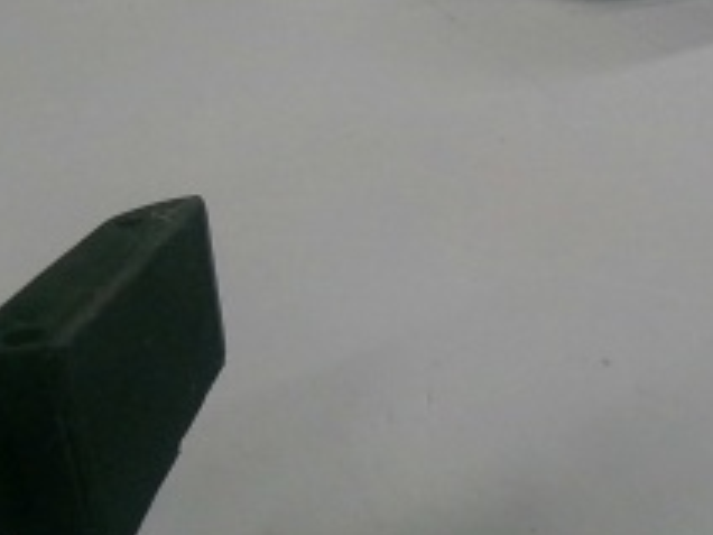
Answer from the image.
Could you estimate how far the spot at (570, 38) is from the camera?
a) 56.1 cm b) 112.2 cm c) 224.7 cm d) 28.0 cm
d)
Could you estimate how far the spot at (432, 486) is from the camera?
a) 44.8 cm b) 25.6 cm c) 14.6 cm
c)
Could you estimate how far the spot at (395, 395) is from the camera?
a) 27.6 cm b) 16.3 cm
b)
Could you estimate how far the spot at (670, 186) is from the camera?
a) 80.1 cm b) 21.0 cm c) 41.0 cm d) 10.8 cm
b)
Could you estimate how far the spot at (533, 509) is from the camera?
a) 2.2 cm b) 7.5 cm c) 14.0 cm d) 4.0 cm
c)
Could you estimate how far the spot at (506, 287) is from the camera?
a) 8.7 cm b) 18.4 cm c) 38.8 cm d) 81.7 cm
b)
